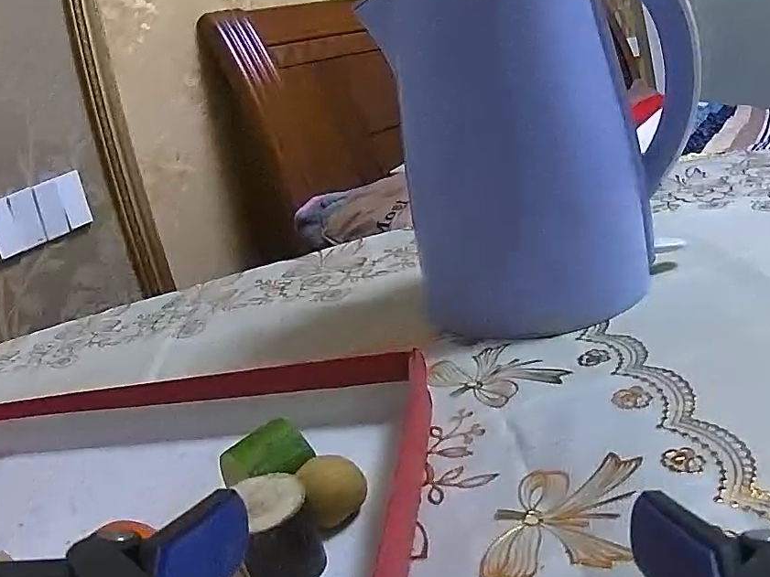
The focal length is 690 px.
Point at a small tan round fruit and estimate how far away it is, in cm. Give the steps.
Position in the image: (332, 481)
Opposite edges: (321, 456), (349, 518)
Apparent size = √((349 − 321)² + (518 − 456)²) = 68 px
Actual size ≈ 2.7 cm
Distance = focal length × actual size / apparent size = 690 × 2.7 / 68 = 27.4 cm
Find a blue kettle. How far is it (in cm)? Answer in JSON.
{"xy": [531, 180], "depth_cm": 37.1}
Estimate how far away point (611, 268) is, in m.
0.394
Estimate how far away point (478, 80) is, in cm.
35.7
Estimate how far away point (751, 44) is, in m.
2.998
